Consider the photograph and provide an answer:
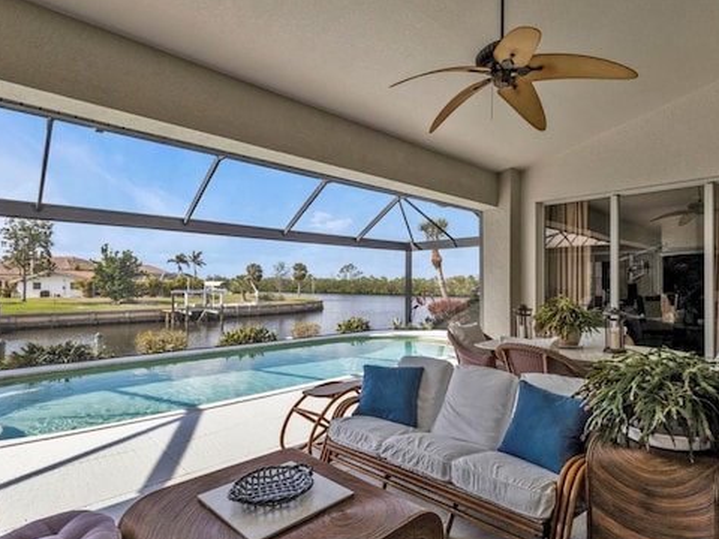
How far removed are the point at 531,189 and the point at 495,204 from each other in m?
0.57

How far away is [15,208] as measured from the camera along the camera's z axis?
523 centimetres

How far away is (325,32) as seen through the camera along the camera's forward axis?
3.22 m

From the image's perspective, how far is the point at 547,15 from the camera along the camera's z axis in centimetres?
322

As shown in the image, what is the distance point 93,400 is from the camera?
5.52m

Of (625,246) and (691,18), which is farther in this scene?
(625,246)

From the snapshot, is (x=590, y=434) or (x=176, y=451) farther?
(x=176, y=451)

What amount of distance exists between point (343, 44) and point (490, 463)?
3.19 meters

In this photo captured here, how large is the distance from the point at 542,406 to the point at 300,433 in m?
2.44

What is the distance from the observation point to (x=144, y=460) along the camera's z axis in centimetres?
333

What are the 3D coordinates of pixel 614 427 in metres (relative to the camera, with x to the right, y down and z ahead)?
(1.20, 0.74, 1.89)

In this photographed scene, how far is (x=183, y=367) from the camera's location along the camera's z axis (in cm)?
696

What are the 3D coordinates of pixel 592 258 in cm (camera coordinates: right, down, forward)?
(328, -15, 572)

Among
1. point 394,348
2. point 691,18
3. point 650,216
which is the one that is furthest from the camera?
point 394,348

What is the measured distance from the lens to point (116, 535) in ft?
5.48

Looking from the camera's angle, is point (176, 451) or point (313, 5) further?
point (176, 451)

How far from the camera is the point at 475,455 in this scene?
2240 millimetres

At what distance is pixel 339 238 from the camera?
28.2ft

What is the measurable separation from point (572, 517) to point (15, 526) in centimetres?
306

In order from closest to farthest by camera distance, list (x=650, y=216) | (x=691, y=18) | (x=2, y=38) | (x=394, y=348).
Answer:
(x=2, y=38), (x=691, y=18), (x=650, y=216), (x=394, y=348)

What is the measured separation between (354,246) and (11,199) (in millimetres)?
5563

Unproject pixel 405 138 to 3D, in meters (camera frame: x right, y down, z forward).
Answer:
(0.58, -1.62, 5.19)

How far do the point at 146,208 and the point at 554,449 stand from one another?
608 cm
